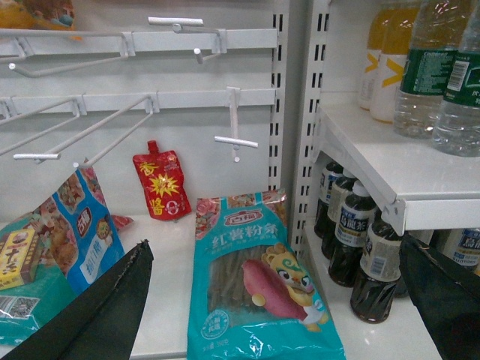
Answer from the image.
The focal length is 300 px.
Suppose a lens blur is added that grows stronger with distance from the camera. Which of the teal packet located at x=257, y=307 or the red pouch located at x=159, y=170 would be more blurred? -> The red pouch
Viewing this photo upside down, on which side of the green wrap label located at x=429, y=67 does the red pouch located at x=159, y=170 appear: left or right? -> Right
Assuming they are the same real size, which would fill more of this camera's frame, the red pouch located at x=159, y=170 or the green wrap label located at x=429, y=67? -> The green wrap label
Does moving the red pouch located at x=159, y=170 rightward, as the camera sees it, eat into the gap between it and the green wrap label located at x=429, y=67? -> Yes
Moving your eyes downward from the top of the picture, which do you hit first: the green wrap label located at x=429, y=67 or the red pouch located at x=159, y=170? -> The green wrap label
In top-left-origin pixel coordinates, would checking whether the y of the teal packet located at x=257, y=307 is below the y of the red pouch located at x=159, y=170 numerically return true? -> No
